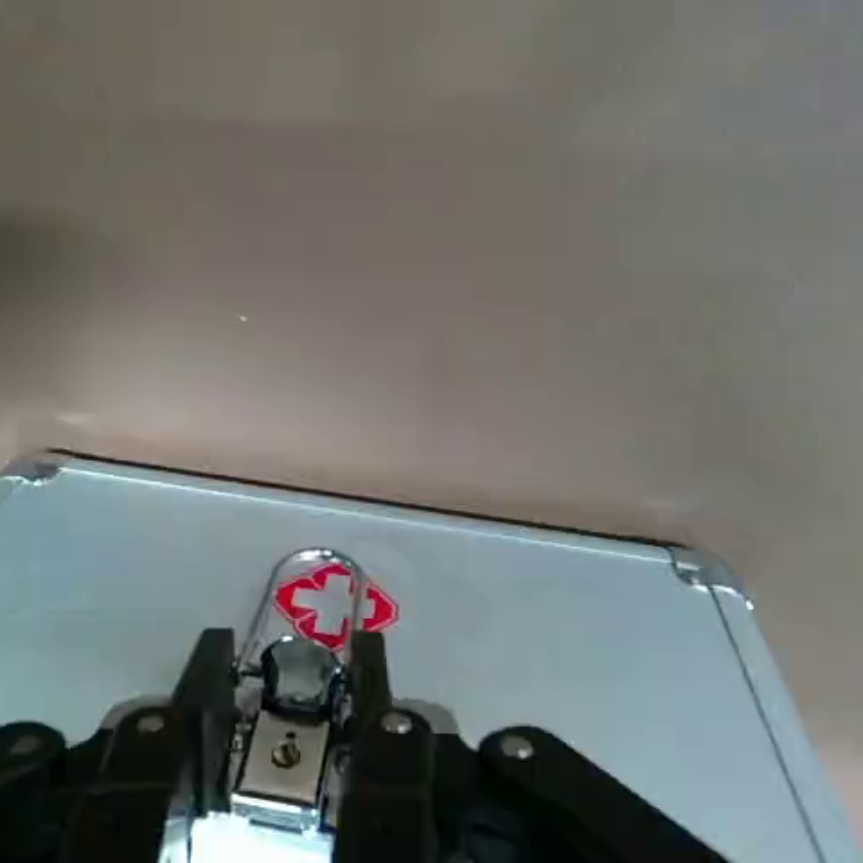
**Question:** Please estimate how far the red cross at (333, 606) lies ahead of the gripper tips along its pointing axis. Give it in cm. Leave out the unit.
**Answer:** 3.3

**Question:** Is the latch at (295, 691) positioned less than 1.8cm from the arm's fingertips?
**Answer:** yes

